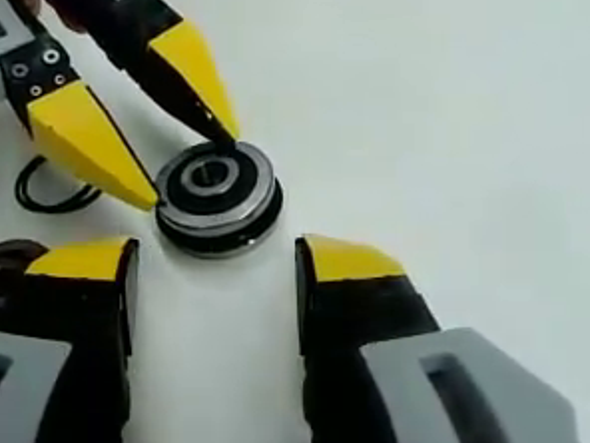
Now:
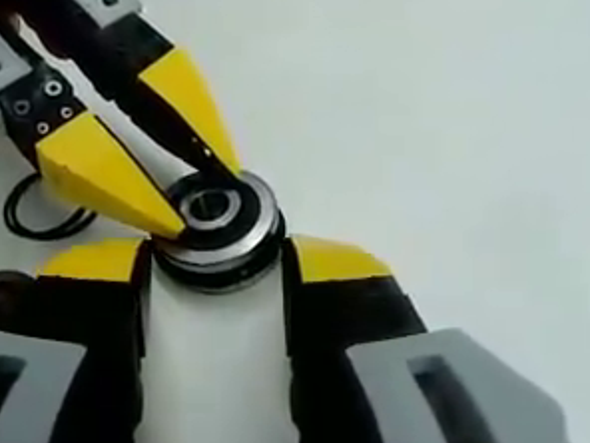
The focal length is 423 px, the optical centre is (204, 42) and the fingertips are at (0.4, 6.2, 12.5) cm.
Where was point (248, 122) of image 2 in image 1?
[258, 103]
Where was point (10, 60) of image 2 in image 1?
[16, 28]
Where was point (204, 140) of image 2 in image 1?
[207, 105]
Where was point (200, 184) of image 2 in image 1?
[204, 154]
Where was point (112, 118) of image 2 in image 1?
[117, 87]
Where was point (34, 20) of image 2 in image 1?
out of view
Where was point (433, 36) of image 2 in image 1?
[435, 22]
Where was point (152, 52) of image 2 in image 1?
[163, 23]
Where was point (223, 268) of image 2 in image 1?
[221, 232]
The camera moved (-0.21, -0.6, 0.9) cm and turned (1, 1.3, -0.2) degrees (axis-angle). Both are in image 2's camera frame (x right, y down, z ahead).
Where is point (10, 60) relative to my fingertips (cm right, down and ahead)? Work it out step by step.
In image 1: (16, 28)
Lens distortion: too large to triangulate
Estimated depth ≈ 13.1 cm
Right of the camera ≈ -6.5 cm
Down from the camera ≈ 0.6 cm
From the fingertips = (right, down, depth) − fingertips = (-6.5, 0.6, 13.1) − (0.4, 6.2, 12.5) = (-6.9, -5.6, 0.6) cm
If I closed now, would that point be between the fingertips? no
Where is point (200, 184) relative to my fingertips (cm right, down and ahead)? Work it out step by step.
In image 1: (204, 154)
Lens distortion: too large to triangulate
Estimated depth ≈ 13.9 cm
Right of the camera ≈ -0.2 cm
Down from the camera ≈ 4.9 cm
From the fingertips = (right, down, depth) − fingertips = (-0.2, 4.9, 13.9) − (0.4, 6.2, 12.5) = (-0.6, -1.3, 1.4) cm
If I closed now, would that point be between the fingertips? maybe
